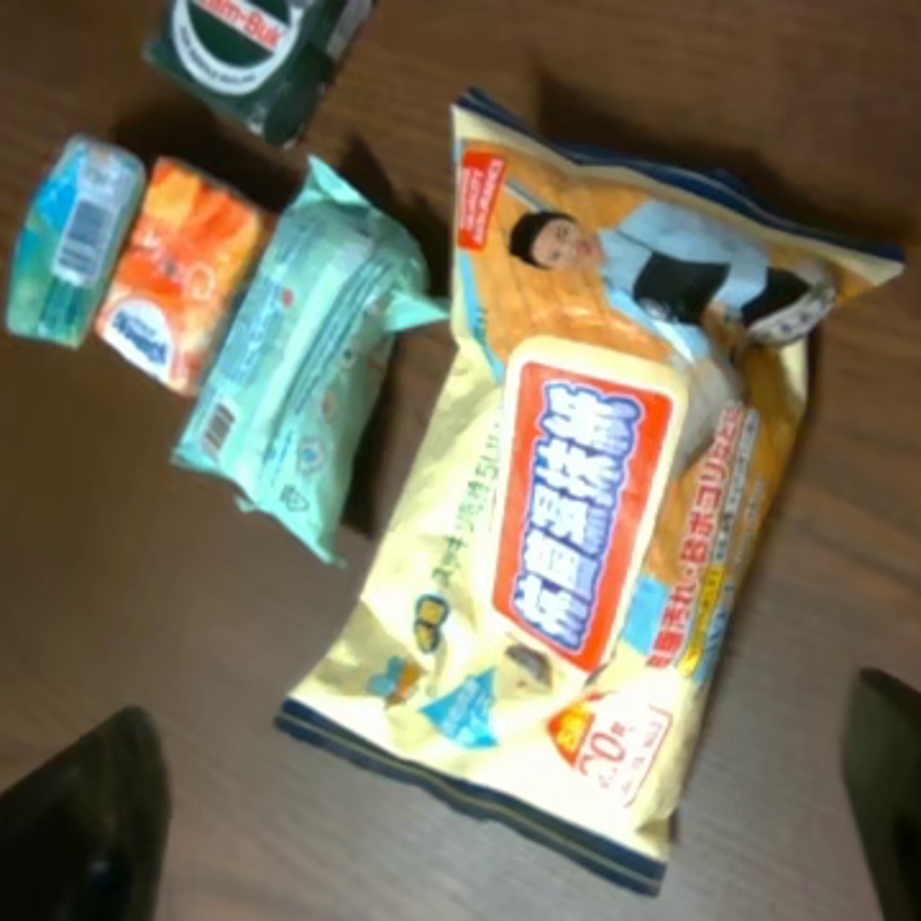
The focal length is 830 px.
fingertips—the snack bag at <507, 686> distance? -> Approximately 164 mm
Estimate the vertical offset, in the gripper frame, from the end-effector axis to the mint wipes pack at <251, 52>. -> Up 80 mm
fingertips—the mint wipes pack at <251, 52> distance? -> Approximately 278 mm
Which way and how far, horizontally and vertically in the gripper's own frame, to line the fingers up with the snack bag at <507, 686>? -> Right 8 mm, down 99 mm
